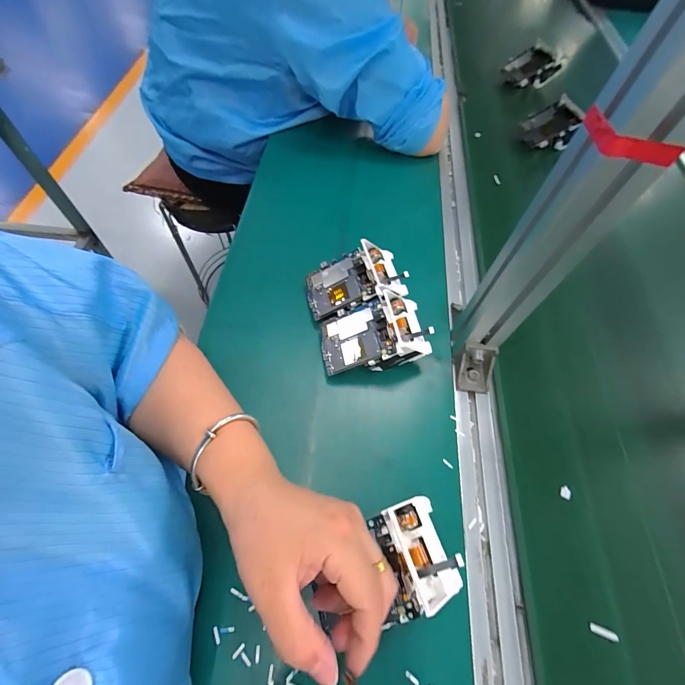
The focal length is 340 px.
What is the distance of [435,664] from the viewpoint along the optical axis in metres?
0.275

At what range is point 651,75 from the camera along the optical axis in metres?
0.162

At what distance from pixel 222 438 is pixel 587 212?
28.8cm

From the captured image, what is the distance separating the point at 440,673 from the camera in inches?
10.73

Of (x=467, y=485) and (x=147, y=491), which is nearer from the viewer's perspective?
(x=147, y=491)

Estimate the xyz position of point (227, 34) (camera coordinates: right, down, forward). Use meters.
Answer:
(-0.180, -0.483, 0.537)

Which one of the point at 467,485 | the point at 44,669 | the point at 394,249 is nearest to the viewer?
the point at 44,669

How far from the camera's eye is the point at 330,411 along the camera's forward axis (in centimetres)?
40.5

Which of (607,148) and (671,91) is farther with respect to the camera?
(607,148)

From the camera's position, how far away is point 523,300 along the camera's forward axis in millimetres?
301

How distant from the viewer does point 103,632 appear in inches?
6.89

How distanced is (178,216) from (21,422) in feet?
2.861

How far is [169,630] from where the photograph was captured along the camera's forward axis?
0.206m

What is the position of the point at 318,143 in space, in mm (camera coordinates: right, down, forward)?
(-42, -348, 600)

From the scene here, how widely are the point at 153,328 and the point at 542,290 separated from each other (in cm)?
32.2

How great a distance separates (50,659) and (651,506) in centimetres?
89.0

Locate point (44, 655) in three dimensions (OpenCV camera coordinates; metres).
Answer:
(-0.133, 0.140, 0.153)

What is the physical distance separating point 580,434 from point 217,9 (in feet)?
2.734

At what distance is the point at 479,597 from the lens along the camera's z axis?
11.61 inches

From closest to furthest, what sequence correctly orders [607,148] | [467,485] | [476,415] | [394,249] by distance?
1. [607,148]
2. [467,485]
3. [476,415]
4. [394,249]

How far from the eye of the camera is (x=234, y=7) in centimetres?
49.8

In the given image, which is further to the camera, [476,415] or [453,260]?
[453,260]

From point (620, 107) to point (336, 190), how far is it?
0.449 m
